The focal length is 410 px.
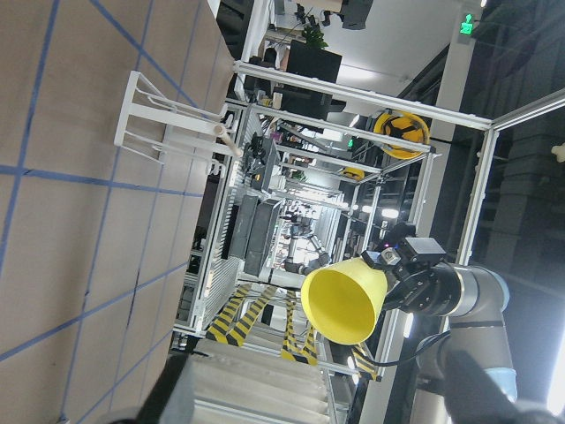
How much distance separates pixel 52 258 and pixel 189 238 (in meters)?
0.787

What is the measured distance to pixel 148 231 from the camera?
96.7 cm

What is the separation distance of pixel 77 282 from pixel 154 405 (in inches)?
25.49

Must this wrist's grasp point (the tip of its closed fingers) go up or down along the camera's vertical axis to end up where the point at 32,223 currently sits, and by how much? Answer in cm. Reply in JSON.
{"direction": "up", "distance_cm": 4.5}

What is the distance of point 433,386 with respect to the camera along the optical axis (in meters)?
0.662

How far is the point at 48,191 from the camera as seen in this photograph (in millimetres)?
542

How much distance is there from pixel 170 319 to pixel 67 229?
33.95 inches

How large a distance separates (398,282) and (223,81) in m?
1.026

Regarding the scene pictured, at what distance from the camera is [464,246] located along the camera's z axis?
53.00 inches

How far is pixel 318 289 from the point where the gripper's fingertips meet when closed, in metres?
0.322

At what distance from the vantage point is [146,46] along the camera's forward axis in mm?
719

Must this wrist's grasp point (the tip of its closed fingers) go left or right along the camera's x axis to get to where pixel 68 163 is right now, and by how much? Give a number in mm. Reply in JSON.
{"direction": "left", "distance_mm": 315}

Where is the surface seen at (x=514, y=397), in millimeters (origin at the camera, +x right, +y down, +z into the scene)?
(307, 247, 546)

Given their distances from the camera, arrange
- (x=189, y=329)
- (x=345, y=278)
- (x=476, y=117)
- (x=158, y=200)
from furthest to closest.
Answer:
1. (x=189, y=329)
2. (x=476, y=117)
3. (x=158, y=200)
4. (x=345, y=278)

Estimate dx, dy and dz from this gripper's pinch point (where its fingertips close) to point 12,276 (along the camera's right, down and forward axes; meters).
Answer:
(-0.352, 0.021, 0.348)

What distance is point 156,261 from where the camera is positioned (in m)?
1.086

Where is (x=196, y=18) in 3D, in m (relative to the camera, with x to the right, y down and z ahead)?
(-0.203, -0.446, 0.938)

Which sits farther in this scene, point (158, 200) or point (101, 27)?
point (158, 200)

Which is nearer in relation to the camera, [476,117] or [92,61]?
[92,61]

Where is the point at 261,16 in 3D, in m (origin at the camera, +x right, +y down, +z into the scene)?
(-0.123, -1.043, 2.163)

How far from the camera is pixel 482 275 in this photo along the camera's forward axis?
585mm

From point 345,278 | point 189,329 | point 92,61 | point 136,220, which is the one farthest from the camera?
point 189,329

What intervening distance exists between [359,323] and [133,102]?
543mm

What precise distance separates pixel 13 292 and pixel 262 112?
1599mm

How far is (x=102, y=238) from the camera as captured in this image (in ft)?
2.406

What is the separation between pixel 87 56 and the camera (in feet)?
1.825

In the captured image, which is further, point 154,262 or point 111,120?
point 154,262
